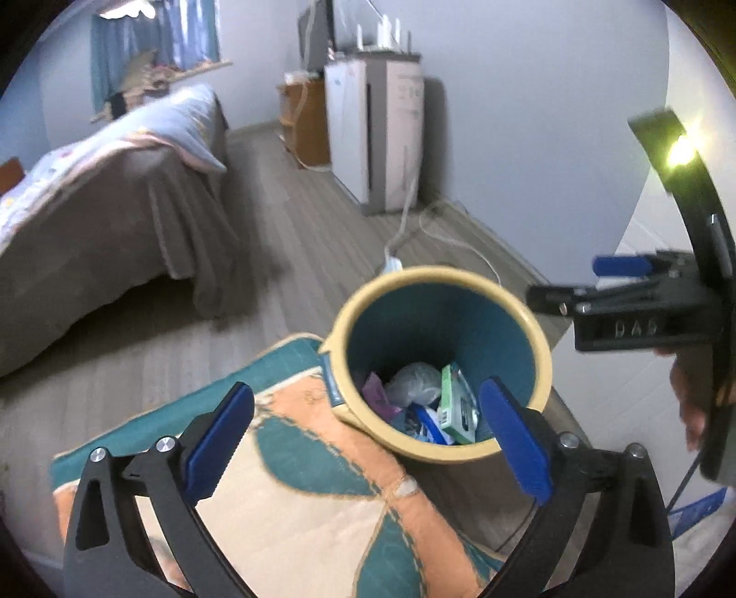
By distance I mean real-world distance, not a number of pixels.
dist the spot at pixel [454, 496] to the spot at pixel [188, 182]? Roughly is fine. 34 in
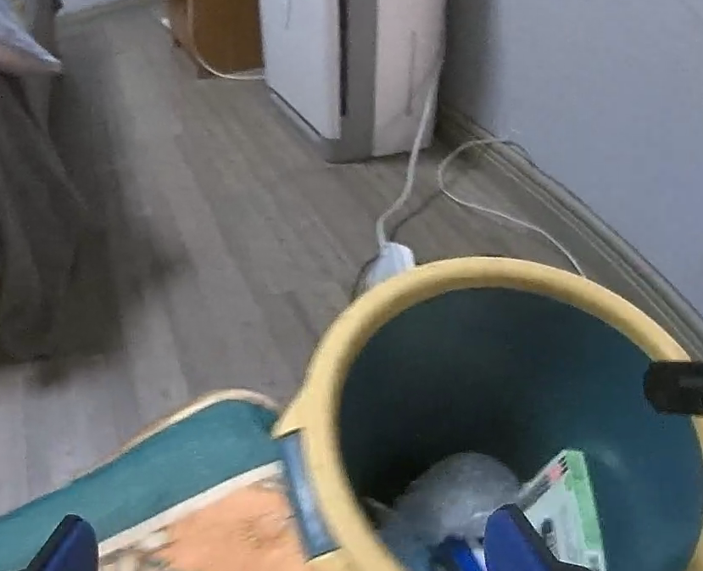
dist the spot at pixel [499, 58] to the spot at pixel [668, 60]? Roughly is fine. 14 in
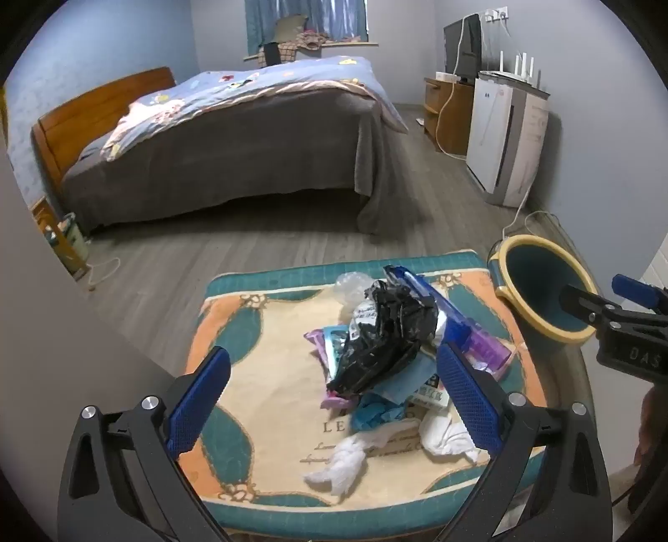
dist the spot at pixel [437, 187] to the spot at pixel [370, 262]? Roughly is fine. 35 in
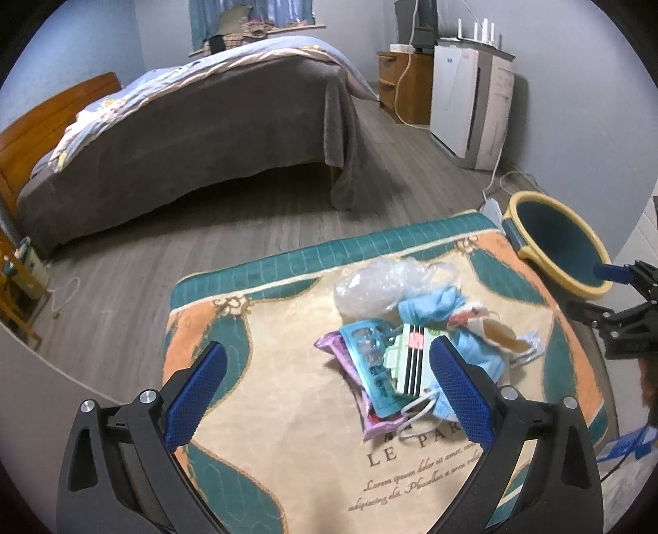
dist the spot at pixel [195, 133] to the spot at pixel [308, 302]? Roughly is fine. 26 in
